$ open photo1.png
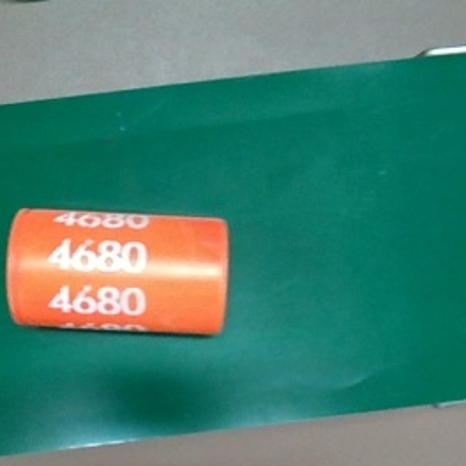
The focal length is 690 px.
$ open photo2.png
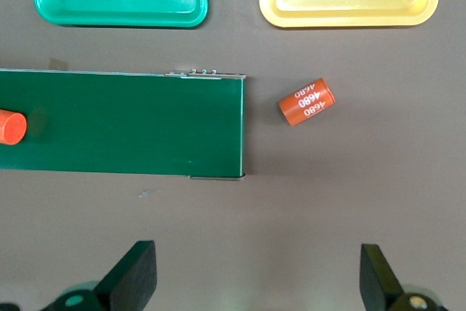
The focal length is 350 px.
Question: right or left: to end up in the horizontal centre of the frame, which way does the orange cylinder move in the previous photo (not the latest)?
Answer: right

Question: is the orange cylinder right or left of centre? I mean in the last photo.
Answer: right

